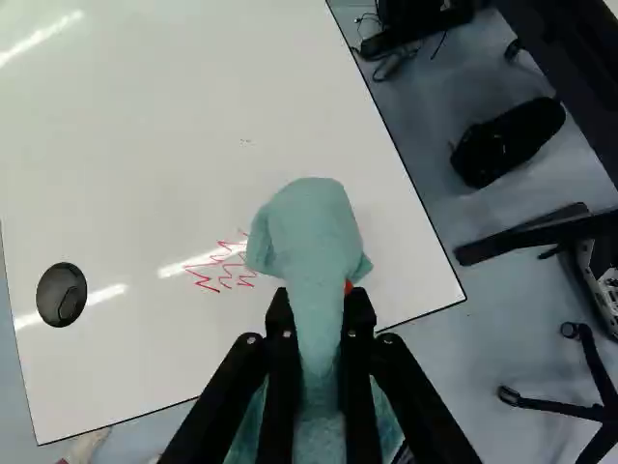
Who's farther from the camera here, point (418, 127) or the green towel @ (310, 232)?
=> point (418, 127)
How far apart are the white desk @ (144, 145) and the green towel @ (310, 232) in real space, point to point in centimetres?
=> 30.6 centimeters
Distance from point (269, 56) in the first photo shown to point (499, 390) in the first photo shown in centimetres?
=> 134.6 centimeters
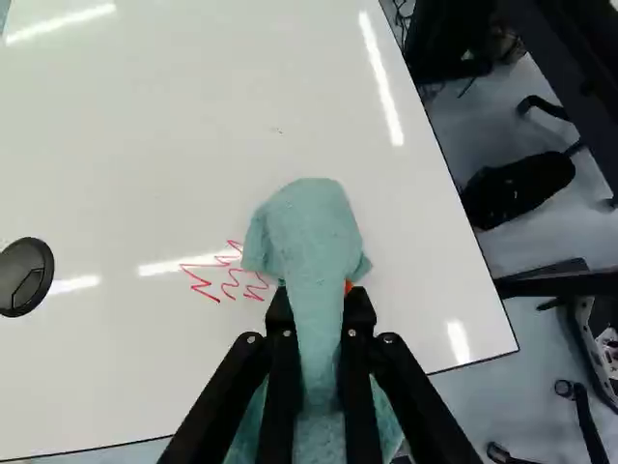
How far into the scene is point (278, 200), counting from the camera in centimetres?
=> 18.9 centimeters
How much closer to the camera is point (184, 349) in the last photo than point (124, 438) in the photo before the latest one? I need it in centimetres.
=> 82.2 centimeters
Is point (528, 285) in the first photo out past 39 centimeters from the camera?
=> yes
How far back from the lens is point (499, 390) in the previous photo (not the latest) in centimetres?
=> 93.5 centimeters
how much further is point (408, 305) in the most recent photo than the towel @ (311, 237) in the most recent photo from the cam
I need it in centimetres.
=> 5.4 centimeters
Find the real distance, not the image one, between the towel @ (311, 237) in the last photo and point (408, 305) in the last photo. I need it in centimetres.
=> 12.8 centimeters
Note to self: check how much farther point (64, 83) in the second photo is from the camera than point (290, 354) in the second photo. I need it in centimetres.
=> 17.3 centimeters
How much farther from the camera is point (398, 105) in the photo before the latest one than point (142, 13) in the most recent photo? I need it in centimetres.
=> 79.8 centimeters
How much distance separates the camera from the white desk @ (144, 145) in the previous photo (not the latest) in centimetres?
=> 32.0 centimeters
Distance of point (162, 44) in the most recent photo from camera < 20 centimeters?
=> no
